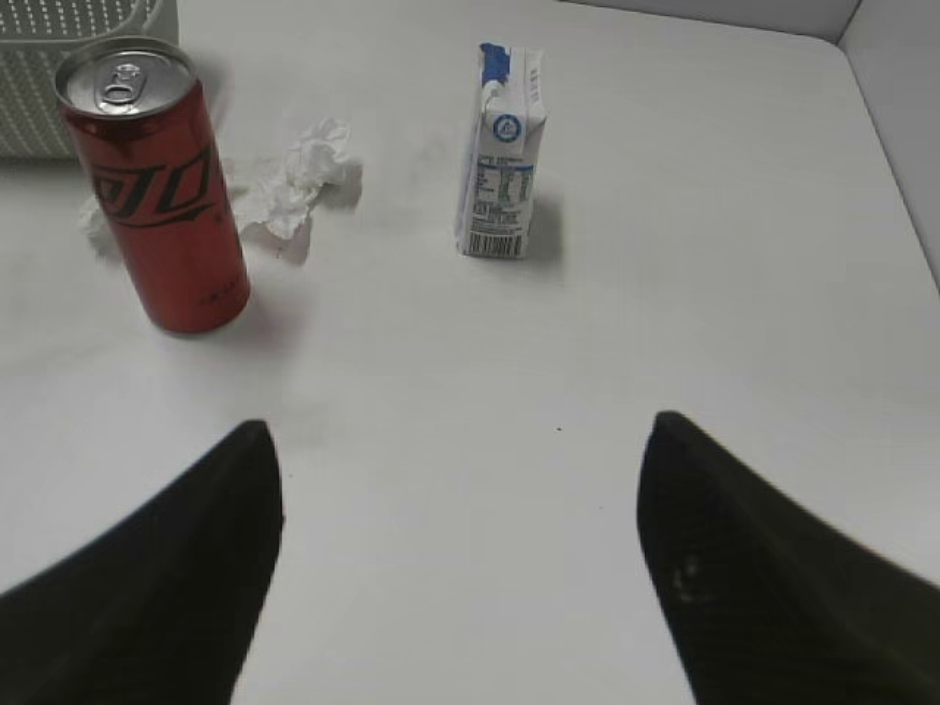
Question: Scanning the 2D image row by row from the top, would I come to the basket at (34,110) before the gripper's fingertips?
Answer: Yes

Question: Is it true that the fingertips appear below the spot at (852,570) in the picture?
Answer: No

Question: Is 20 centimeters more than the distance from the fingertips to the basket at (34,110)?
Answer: No

